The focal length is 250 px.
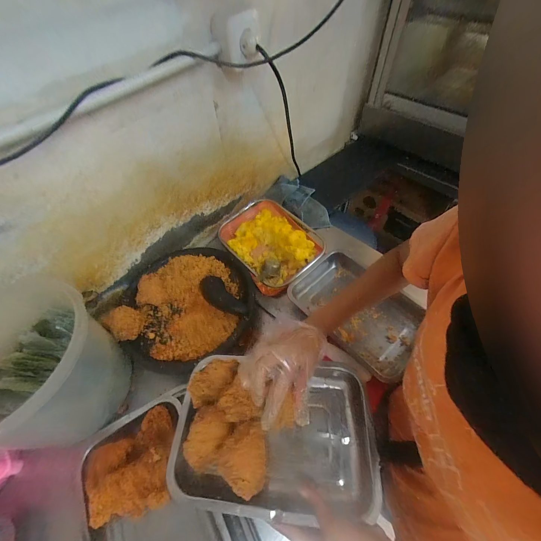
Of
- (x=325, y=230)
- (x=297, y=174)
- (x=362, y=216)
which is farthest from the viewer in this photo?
(x=362, y=216)

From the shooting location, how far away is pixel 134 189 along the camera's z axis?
56.2 centimetres

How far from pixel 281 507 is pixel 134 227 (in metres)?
0.596

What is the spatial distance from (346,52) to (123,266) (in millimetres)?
951

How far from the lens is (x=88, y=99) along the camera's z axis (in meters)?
0.390

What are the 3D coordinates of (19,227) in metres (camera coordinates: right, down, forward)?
(-0.428, -0.073, 0.435)

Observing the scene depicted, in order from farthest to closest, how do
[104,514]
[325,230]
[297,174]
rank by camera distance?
[297,174], [325,230], [104,514]

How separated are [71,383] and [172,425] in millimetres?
201

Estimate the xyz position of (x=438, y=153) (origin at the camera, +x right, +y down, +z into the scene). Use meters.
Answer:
(0.668, -0.464, 1.009)

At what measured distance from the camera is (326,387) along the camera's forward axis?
44.7cm

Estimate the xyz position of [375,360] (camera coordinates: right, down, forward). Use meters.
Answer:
(0.230, 0.197, 0.558)

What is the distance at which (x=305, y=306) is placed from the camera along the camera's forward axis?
2.076 feet

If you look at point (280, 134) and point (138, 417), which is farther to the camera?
point (280, 134)

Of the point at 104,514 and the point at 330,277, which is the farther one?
the point at 330,277

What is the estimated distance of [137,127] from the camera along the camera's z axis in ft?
1.583

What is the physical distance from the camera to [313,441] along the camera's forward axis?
407 mm

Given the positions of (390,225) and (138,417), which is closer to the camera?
(138,417)

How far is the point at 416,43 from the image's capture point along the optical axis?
873mm

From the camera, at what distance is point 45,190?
433mm

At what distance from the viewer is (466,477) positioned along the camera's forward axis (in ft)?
0.688

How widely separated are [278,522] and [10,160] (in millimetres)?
632

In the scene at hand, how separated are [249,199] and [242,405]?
62.3 cm

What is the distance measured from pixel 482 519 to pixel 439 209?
1362mm
